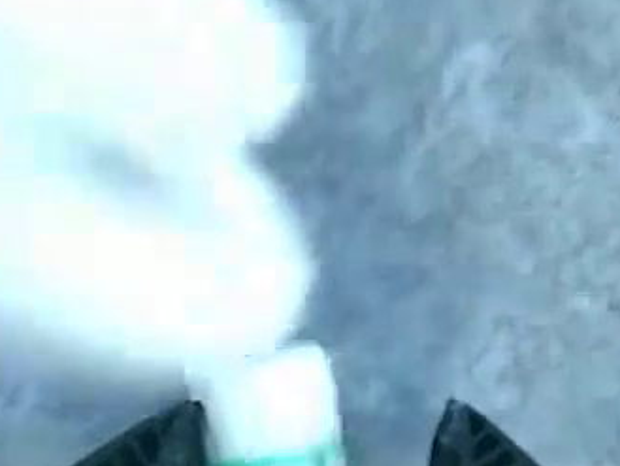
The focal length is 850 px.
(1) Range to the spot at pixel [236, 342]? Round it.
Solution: 12cm
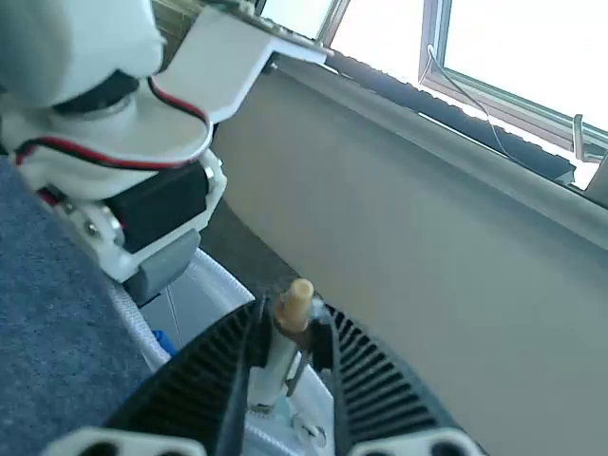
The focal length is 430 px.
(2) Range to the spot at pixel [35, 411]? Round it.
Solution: 27cm
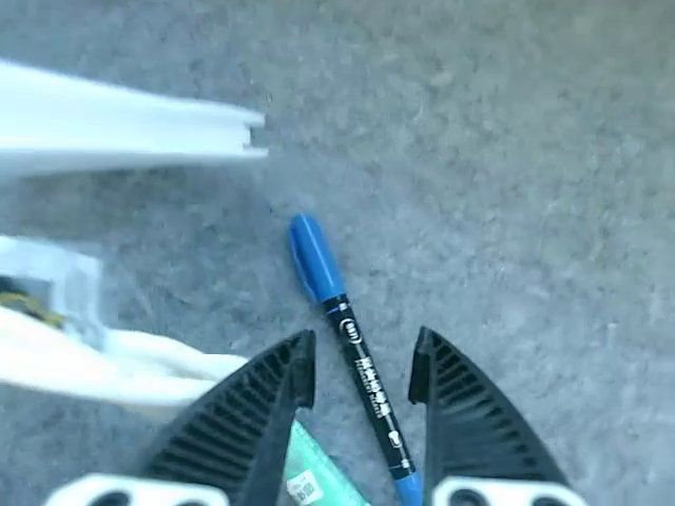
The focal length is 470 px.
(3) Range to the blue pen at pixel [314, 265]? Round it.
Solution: 20cm
